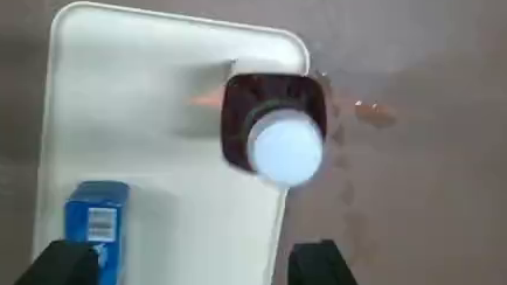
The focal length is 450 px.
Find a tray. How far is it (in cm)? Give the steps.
Pixel: (127, 69)
Endpoints: (40, 164), (284, 199)
Apparent span = √((284 − 40)² + (199 − 164)²) = 246 px
True span ≈ 27.0 cm
Distance from the camera = focal length × true span / apparent span = 450 × 27.0 / 246 = 49.4 cm
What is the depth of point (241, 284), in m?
0.52
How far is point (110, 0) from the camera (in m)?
0.47
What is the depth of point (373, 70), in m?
0.48
